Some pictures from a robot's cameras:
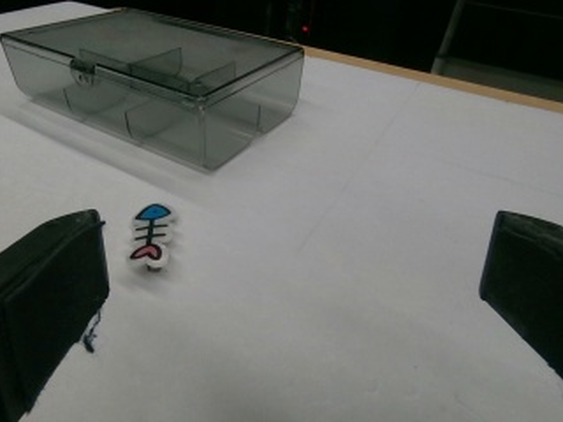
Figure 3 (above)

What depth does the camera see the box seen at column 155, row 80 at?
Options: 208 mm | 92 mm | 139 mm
208 mm
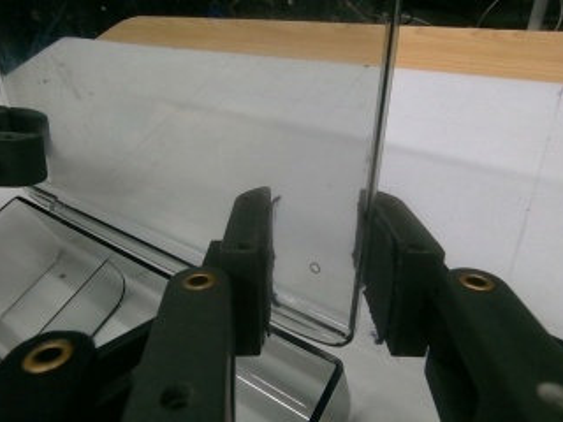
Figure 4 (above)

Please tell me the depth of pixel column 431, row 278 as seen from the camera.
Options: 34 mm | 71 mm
71 mm
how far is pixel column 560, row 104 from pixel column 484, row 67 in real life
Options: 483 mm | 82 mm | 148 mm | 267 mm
82 mm
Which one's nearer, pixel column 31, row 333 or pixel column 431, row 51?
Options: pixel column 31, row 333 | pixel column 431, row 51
pixel column 31, row 333
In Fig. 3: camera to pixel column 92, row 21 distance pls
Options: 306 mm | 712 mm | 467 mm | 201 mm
306 mm
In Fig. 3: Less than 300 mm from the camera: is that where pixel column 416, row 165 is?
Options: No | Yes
Yes
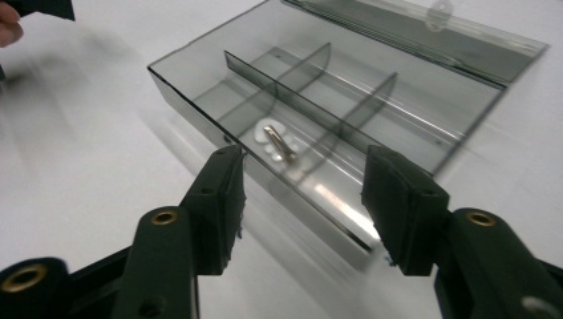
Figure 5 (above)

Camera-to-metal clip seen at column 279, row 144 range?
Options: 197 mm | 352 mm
197 mm
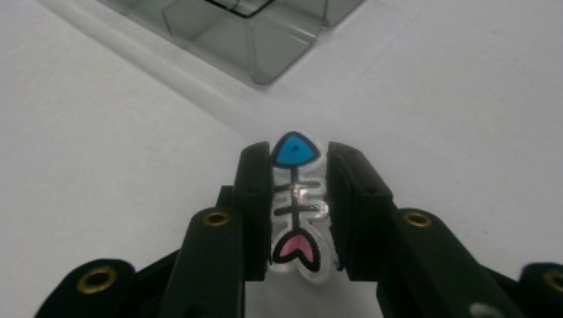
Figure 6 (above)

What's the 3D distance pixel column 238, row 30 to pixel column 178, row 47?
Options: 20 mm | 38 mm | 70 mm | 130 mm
70 mm
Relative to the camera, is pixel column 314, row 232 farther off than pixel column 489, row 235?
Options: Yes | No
No
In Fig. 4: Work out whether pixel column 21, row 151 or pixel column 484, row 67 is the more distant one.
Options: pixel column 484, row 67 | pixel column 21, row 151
pixel column 484, row 67
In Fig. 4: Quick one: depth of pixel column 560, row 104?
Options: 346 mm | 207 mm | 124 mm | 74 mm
207 mm
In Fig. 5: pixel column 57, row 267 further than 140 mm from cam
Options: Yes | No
No
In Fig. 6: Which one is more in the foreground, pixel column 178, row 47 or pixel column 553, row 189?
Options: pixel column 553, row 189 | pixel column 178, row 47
pixel column 553, row 189
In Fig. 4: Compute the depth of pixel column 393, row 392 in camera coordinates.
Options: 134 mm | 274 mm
134 mm
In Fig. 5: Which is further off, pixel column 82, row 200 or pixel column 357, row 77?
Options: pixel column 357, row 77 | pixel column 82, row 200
pixel column 357, row 77
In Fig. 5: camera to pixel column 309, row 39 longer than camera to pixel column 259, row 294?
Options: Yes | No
Yes
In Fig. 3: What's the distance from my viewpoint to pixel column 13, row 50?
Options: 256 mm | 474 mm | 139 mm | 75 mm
256 mm
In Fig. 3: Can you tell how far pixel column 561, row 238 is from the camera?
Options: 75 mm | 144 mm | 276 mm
75 mm
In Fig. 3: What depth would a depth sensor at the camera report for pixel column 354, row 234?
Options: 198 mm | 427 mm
198 mm
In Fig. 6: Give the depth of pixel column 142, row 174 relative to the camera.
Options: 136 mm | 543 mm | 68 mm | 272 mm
136 mm
